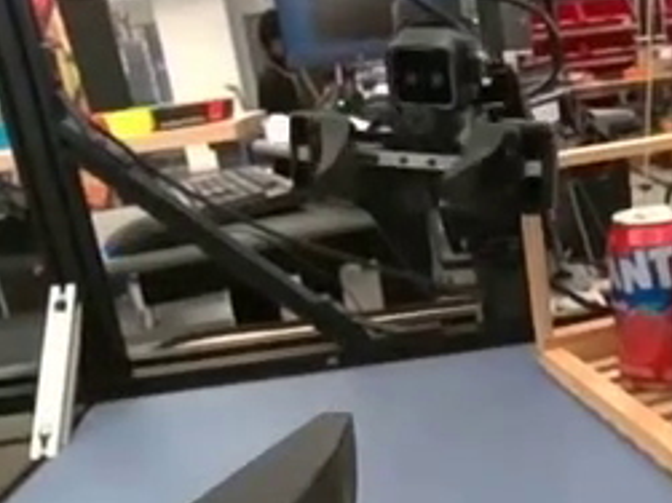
Please tell me the depth of the spot at (274, 252) as seen from the camera. A rough figure will do.
Answer: Approximately 1.17 m.
How far is the spot at (432, 9) from where the picture was taken? A rough figure will do.
Answer: That's 0.65 m.
Distance of the spot at (467, 349) from the lens? A rough figure will do.
Answer: Roughly 0.75 m.
If I'm looking through this camera, how far away is the spot at (515, 498)? A rough figure will do.
Answer: 0.48 m or so.
